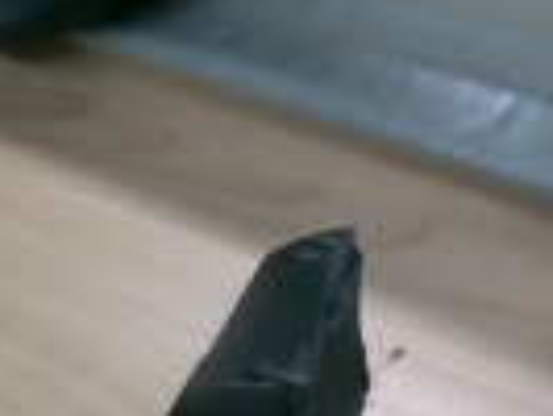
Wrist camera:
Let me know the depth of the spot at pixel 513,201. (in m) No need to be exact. 0.22
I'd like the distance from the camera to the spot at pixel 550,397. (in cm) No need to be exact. 19
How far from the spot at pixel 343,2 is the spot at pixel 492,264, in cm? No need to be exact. 10
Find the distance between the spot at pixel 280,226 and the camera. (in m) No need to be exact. 0.24
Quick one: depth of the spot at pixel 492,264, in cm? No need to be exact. 21
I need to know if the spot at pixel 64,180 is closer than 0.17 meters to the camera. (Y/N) N
